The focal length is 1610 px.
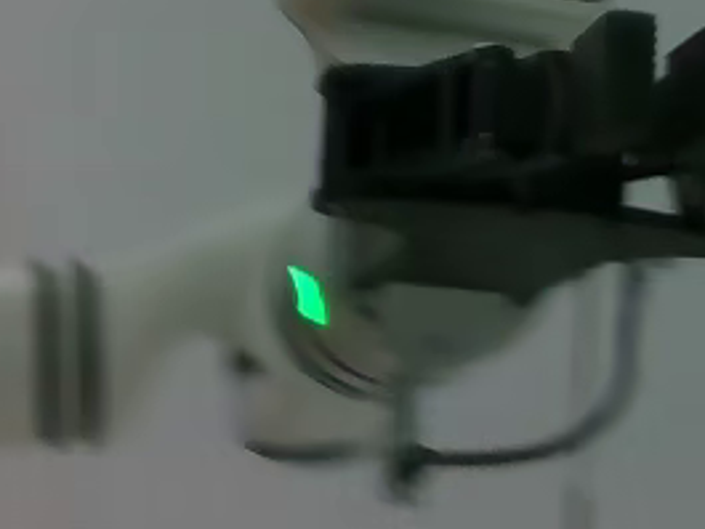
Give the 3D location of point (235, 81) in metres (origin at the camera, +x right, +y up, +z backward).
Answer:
(-0.054, 0.085, -0.752)

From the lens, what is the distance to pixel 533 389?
0.77 meters

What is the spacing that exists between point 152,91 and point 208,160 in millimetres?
41

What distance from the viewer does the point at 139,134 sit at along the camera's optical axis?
75.4cm

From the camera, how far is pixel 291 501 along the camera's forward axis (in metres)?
0.78

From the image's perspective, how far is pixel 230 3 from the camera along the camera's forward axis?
0.75 m

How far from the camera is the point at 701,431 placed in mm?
772

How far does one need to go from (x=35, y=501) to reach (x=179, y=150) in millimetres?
176

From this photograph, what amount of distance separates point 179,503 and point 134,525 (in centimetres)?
2.3

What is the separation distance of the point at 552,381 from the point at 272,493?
0.14 metres

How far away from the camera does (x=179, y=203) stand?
75.7 centimetres

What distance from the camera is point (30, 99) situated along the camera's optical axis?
2.462 ft

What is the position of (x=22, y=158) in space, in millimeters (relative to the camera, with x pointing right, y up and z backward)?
(-149, 49, -753)

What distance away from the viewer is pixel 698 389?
76.9 centimetres

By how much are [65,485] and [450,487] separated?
7.05 inches

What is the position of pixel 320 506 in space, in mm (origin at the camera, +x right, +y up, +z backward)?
(-14, -114, -779)

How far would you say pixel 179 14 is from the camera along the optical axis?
2.460 ft
